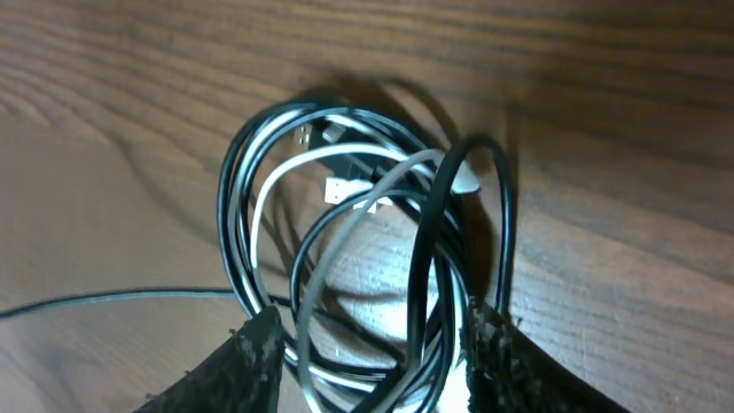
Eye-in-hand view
Looking through the camera, the surface at [200, 308] is about 9.2 inches away.
Of the surface at [556, 271] and the surface at [241, 350], the one in front from the camera's view is the surface at [241, 350].
Of the surface at [341, 306] and the surface at [562, 308], the lower depth value goes to the surface at [562, 308].
The camera is separated from the surface at [560, 149] by 5.3 inches.
The z-distance from the camera to the surface at [174, 252] is 9.3 inches.
